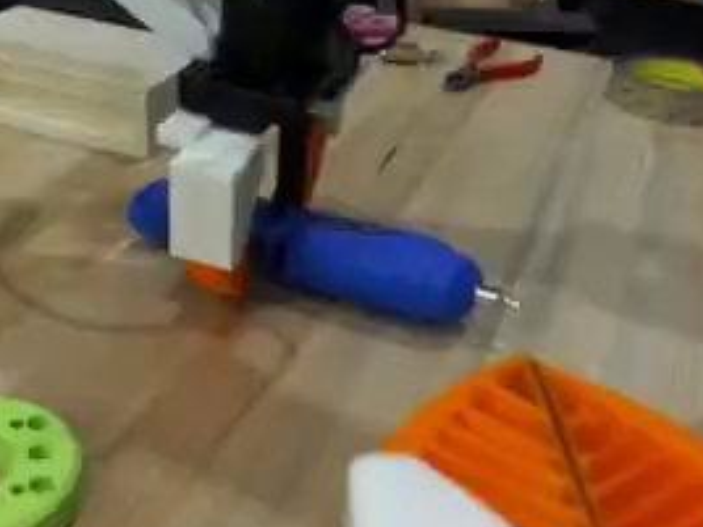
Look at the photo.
Depth-wise, which is further back, the spot at (554, 200) or the spot at (19, 224)? Return JSON.
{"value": "spot at (554, 200)"}

Could you work out the distance between the spot at (636, 347) and the spot at (19, 224) (inches)? Return JSON.
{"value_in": 14.3}

How far is the spot at (253, 3) from where the picture was taken (inches)? Return JSON.
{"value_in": 17.3}

Can you measure the spot at (662, 6) to the spot at (554, 200) (inches)? Return JSON.
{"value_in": 70.4}

i need the depth for the spot at (376, 431)
Measure in inches. Return JSON.
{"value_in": 17.1}

Between the spot at (30, 402) and the spot at (662, 6), which is further from where the shot was taken? Return JSON.
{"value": "spot at (662, 6)"}

Please tell me the depth of the spot at (636, 347) as seen from the camera. Measure in inches. Return JSON.
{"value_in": 20.3}

How far is the spot at (253, 3) from the spot at (30, 402) (inches)? Return JSON.
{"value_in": 8.2}

